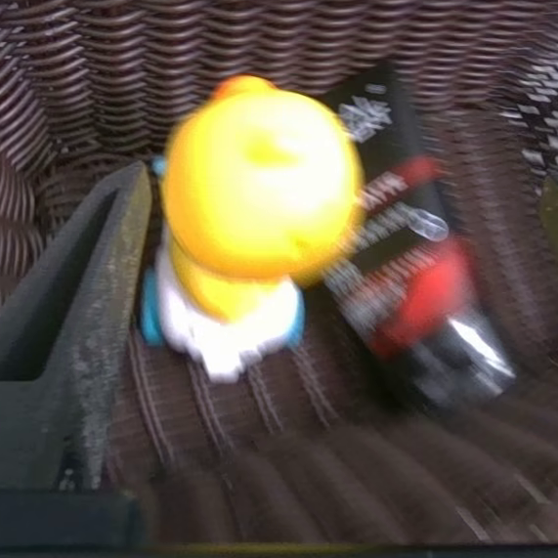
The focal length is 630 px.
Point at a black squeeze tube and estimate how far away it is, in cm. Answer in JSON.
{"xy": [400, 285], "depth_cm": 22.7}
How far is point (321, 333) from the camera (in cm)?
25.7
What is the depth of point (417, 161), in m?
0.237
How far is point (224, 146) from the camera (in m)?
0.147
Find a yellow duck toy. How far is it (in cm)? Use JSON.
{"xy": [261, 173], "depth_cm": 14.4}
